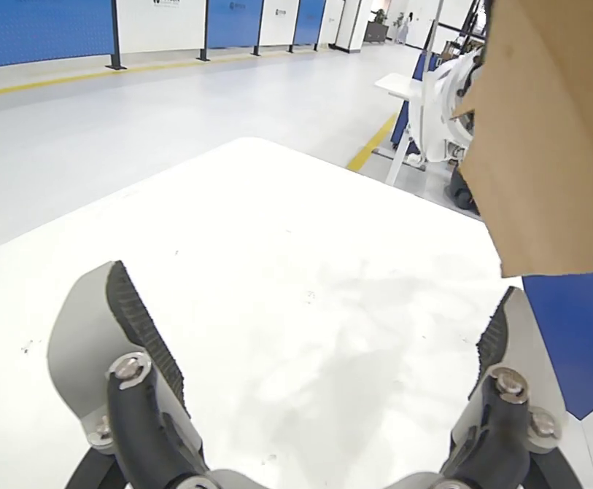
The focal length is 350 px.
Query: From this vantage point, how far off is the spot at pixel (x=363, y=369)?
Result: 0.33 m
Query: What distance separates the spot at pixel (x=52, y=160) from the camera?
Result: 1.92 m
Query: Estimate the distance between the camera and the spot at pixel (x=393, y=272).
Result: 0.48 m
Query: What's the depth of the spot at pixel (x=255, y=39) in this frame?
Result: 5.06 m
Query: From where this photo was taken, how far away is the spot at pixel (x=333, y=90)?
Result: 4.60 m
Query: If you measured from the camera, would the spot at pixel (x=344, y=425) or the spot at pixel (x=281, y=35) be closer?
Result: the spot at pixel (x=344, y=425)
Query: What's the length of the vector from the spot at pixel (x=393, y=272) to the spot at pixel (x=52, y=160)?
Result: 2.08 m
